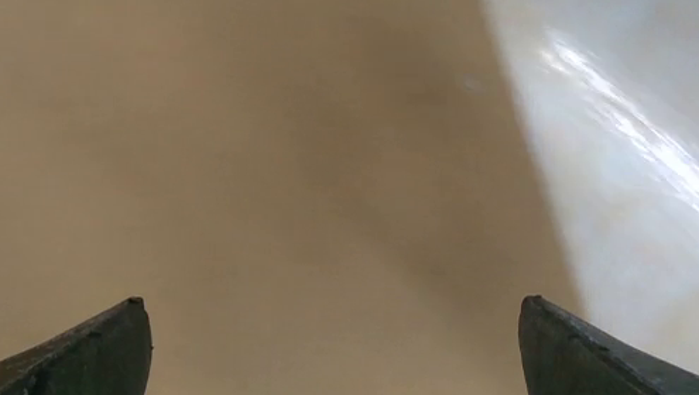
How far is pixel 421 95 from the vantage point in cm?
21.8

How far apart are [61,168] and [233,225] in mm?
80

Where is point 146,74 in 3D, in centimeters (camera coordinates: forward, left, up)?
(24.1, 8.0, 4.8)

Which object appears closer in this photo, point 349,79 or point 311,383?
point 349,79

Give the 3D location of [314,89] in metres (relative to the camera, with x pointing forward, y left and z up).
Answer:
(0.227, 0.013, 0.040)

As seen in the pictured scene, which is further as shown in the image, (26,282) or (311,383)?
(26,282)

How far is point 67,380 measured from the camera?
100 mm

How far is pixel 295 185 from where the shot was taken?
0.768 ft

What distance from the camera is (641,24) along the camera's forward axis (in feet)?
0.653

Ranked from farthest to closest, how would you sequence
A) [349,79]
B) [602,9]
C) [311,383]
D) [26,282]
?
[26,282], [311,383], [349,79], [602,9]

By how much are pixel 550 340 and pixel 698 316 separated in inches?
4.53

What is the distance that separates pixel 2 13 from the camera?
251mm

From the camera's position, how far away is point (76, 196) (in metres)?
0.256

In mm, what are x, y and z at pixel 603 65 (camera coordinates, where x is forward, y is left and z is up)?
(204, -84, 44)

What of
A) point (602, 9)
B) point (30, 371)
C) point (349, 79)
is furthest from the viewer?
point (349, 79)

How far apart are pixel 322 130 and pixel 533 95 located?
0.076 metres

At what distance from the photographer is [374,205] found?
0.749 feet

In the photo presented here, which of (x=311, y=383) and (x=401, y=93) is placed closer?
(x=401, y=93)

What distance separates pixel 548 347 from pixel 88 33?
211 mm

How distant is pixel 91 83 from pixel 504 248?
17.5cm

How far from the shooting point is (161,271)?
0.829 feet

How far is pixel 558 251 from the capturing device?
8.48 inches

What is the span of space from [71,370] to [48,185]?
0.180 metres
